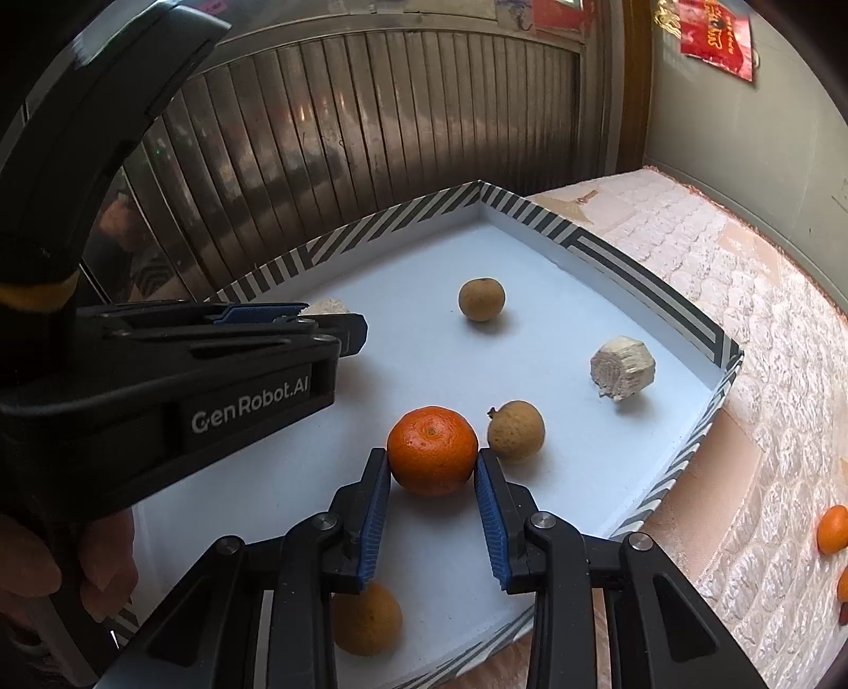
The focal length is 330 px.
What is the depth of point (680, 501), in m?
0.107
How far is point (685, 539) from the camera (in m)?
0.096
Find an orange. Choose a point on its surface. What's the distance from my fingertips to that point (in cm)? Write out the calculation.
Where the fingertips would meet: at (428, 466), depth ≈ 12.9 cm
Orange: at (431, 448), depth ≈ 10.7 cm
Forward = object depth - fingertip depth = 10.7 - 12.9 = -2.2 cm
Right of the fingertips ≈ 0.1 cm
Down from the fingertips ≈ -1.2 cm
Straight-line distance = √(forward² + right² + down²) = √((-2.2)² + 0.1² + (-1.2)²) = 2.5 cm
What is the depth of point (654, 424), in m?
0.129
